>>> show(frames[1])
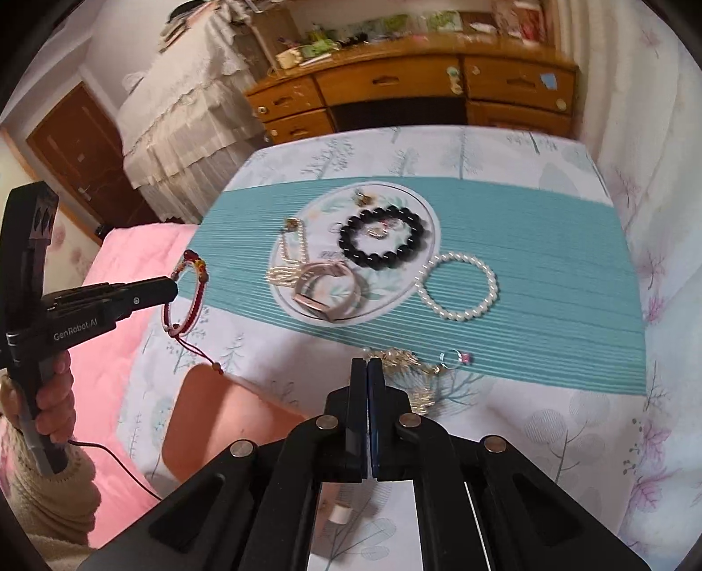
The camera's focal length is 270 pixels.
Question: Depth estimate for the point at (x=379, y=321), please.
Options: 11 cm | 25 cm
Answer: 25 cm

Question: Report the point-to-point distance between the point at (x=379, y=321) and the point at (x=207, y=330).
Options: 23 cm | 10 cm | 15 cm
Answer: 23 cm

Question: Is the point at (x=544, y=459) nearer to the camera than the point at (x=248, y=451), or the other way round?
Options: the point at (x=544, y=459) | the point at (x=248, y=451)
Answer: the point at (x=248, y=451)

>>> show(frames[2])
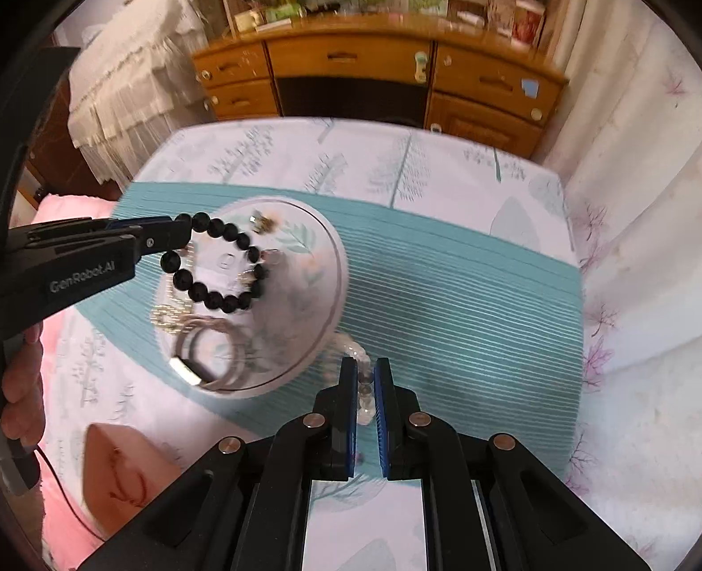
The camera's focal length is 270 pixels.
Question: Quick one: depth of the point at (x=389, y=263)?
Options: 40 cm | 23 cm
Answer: 23 cm

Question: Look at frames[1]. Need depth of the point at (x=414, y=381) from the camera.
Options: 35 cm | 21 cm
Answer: 21 cm

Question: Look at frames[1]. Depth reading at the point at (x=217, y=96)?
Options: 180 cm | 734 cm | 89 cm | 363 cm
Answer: 89 cm

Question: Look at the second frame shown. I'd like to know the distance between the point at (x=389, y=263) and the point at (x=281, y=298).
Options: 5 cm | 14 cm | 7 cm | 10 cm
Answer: 10 cm

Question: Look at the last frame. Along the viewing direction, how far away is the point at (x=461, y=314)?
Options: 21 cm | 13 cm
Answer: 21 cm

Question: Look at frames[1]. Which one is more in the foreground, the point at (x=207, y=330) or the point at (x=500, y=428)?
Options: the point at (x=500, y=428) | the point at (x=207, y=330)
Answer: the point at (x=500, y=428)

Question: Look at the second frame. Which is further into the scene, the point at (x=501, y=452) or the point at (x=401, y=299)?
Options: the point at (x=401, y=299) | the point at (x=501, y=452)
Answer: the point at (x=401, y=299)

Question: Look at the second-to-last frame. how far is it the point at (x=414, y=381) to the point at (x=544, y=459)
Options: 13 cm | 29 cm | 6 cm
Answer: 13 cm

